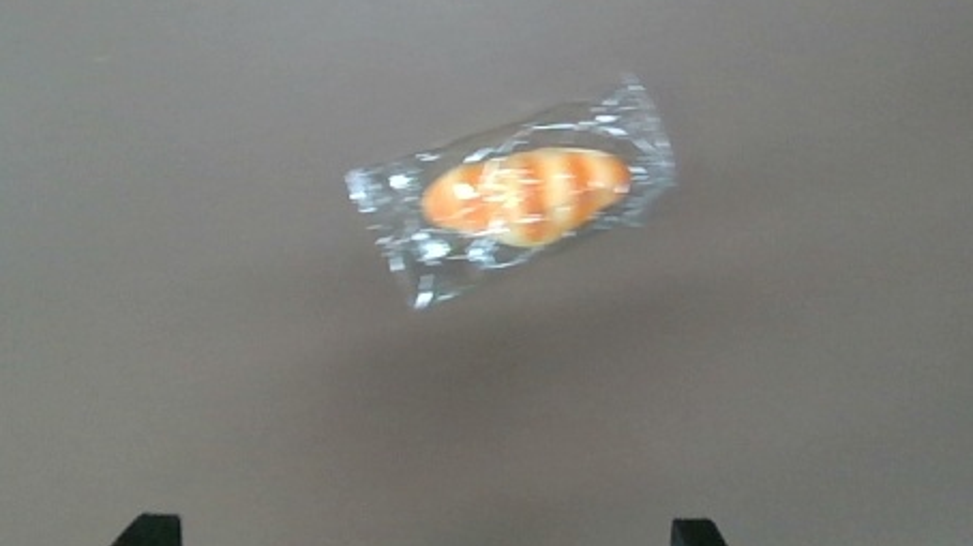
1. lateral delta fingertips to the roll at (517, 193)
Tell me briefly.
For the roll at (517, 193): 37mm to the right.
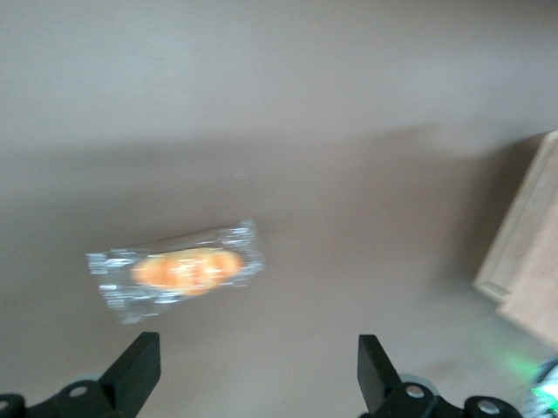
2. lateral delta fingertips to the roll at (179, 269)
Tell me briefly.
For the roll at (179, 269): 121mm to the left.
